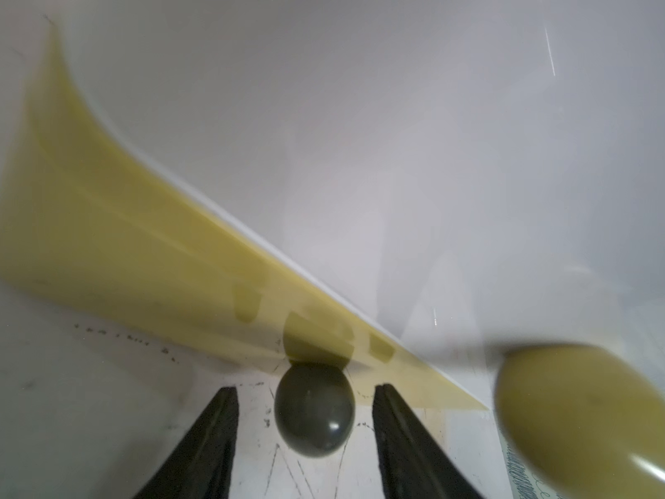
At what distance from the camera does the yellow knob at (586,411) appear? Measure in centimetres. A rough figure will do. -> Close to 5 cm.
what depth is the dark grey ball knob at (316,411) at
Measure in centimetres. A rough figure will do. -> I'd estimate 9 cm.
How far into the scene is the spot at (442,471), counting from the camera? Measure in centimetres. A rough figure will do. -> Somewhere near 6 cm.
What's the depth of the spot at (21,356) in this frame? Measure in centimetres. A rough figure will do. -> It's about 6 cm away.
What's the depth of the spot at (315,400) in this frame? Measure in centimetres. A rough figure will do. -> Maybe 9 cm.
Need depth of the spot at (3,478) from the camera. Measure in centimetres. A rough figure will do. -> Its depth is about 6 cm.
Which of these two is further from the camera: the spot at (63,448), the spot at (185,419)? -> Probably the spot at (185,419).
